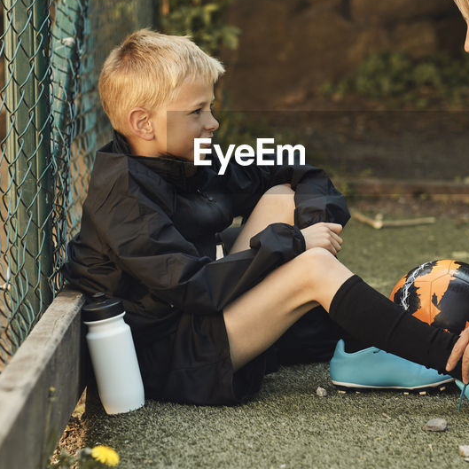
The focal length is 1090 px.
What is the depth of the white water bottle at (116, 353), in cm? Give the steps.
Edge pixels: (98, 293), (126, 413)
Real size ≈ 32.2 cm
Size in the image = √((126 − 98)² + (413 − 293)²) = 123 px
Distance = focal length × real size ÷ size in the image = 1090 × 32.2 ÷ 123 = 285.3 cm
